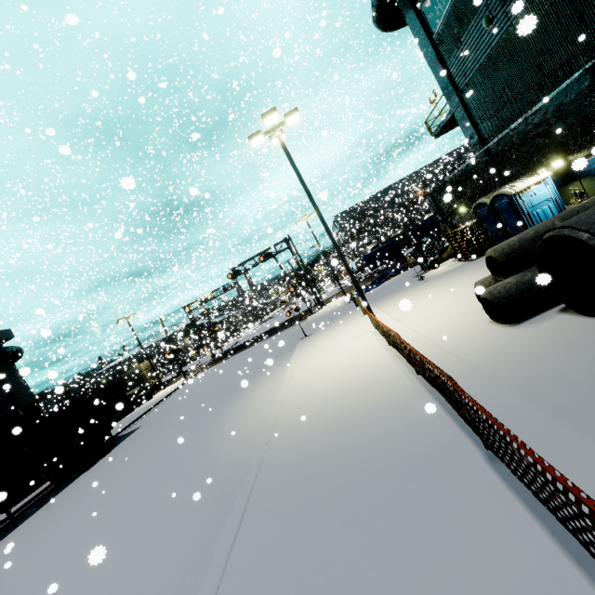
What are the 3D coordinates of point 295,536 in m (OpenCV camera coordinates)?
(-0.03, 3.38, 4.20)

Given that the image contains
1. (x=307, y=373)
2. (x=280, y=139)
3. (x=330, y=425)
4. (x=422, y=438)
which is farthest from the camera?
(x=280, y=139)

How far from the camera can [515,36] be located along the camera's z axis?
10.8 meters

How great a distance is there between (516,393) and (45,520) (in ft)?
55.3

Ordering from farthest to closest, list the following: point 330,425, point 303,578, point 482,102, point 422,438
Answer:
1. point 482,102
2. point 330,425
3. point 422,438
4. point 303,578

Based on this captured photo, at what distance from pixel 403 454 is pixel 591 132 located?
12.6 meters

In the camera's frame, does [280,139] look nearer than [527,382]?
No

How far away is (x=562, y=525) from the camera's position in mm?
2594

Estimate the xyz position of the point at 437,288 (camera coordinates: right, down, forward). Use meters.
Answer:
(7.04, -0.44, 14.96)

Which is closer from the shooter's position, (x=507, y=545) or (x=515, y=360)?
(x=507, y=545)

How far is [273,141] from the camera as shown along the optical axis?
45.3 feet

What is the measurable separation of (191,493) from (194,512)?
3.51 ft

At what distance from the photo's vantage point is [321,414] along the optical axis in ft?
24.9

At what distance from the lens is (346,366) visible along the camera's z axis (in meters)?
10.1

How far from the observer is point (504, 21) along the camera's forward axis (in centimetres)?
1091

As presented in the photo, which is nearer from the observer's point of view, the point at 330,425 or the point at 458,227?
the point at 330,425

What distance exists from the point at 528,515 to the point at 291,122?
46.8 ft

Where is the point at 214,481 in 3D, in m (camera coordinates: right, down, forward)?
(-2.14, 4.73, 7.66)

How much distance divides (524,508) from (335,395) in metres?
5.38

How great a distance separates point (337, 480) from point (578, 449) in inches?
126

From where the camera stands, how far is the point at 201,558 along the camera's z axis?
518 cm

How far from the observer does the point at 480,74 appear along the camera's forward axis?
1308 cm

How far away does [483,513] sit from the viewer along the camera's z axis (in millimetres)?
3211
